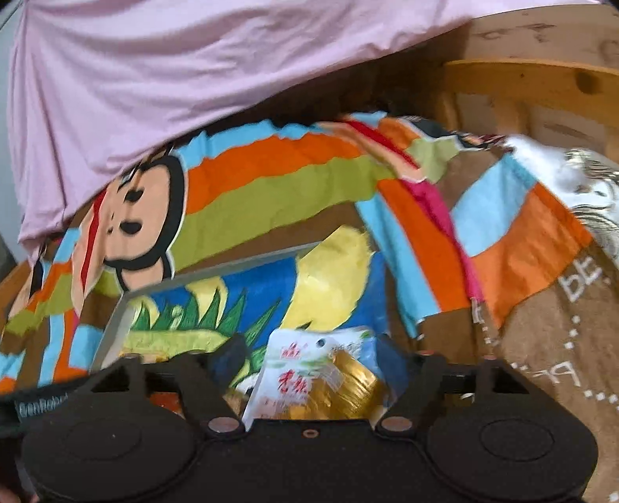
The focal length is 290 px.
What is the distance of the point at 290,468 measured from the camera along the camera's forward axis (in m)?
0.041

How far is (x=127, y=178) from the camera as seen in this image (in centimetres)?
49.9

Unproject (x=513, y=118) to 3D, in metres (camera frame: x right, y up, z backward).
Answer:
(0.268, 0.180, -0.290)

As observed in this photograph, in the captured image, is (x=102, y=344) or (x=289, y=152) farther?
(x=289, y=152)

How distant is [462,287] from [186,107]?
1.721 feet

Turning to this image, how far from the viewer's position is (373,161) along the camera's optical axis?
388 mm

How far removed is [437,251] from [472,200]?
2.56 inches

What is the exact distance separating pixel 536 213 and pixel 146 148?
2.026 feet

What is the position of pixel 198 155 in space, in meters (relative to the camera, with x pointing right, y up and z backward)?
(-0.188, 0.164, -0.457)

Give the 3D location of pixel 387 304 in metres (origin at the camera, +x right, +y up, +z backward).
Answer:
(0.058, -0.039, -0.212)

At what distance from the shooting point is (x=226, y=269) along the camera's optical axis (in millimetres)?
330

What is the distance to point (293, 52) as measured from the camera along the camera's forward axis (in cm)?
39.7

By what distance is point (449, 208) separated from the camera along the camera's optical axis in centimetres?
26.9

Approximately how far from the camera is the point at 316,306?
278 mm

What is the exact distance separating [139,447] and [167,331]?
33.3cm

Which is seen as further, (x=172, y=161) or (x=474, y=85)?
(x=172, y=161)

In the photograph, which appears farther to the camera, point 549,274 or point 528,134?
point 528,134

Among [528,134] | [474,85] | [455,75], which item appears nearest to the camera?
[528,134]

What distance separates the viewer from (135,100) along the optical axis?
0.495 m

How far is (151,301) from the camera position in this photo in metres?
0.370

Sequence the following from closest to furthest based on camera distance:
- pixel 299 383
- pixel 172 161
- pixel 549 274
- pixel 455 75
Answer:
pixel 549 274
pixel 299 383
pixel 455 75
pixel 172 161

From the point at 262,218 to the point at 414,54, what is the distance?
0.441 meters

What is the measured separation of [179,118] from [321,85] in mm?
293
